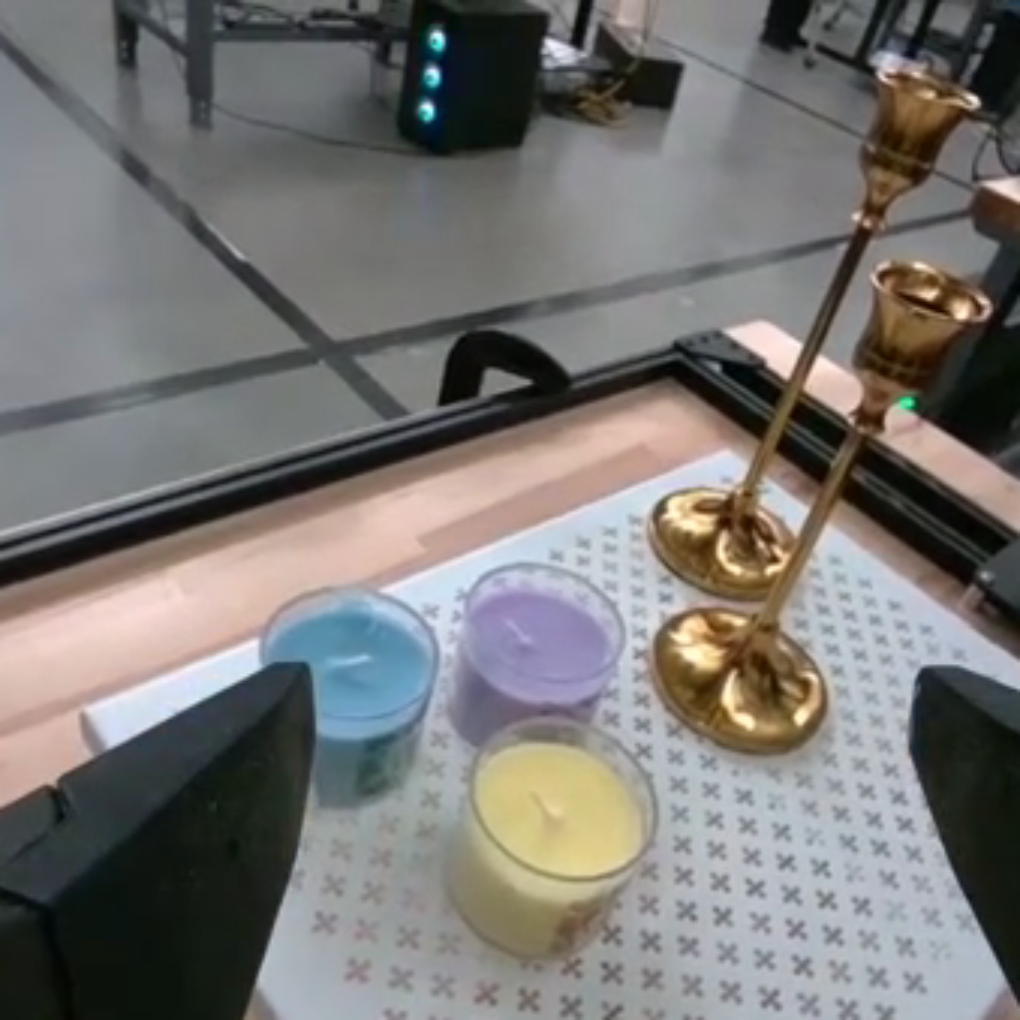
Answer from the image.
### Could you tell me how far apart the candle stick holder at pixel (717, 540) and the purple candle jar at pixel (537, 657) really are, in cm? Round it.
14 centimetres

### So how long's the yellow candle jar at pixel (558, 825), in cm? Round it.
6 centimetres

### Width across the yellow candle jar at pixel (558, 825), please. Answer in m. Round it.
0.04 metres

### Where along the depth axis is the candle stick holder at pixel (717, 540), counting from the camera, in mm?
407 millimetres

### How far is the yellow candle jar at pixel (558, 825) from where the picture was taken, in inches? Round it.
10 inches

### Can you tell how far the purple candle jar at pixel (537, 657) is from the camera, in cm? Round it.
30 centimetres

